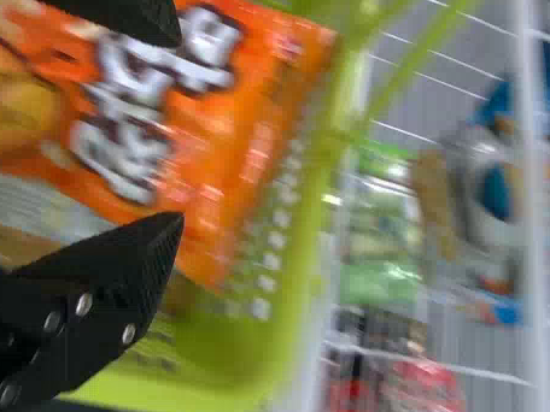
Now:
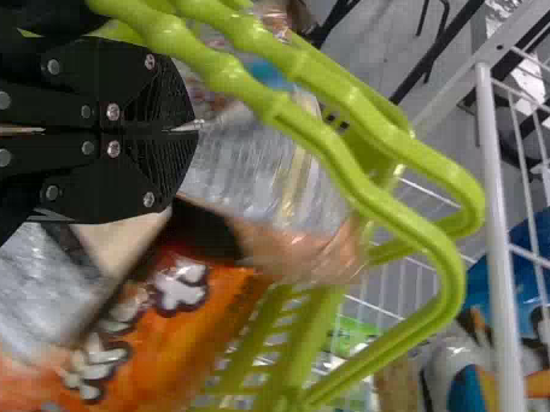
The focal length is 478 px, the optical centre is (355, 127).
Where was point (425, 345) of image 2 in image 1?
[456, 149]
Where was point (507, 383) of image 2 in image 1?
[526, 142]
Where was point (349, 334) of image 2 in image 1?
[384, 157]
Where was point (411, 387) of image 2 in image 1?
[445, 185]
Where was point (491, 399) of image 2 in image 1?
[516, 187]
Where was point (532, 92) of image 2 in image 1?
out of view
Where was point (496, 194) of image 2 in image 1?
out of view
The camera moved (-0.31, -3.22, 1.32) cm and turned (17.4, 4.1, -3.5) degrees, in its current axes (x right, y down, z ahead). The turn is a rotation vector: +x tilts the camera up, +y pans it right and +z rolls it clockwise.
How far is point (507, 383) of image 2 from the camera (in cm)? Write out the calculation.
Same point in image 1: (526, 142)
Lens distortion: small
With the camera's turn undone = (526, 142) rotated by (-17.4, -4.1, 3.5) degrees = (491, 301)
Parallax in y = 301 - 383 = -82 px
Pixels from centre = 301 - 127 = 174 px
Depth = (focal length * move down - pixels from centre * move ahead) / parallax = (478 * (-3.22) - 174 * 1.32) / (-82) = (-1539.16 - 229.68) / (-82) = -1768.84 / (-82) = 21.6 cm
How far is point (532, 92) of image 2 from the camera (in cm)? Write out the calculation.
Same point in image 1: out of view, so can't triangulate
Depth by eye ≈ 260.3 cm
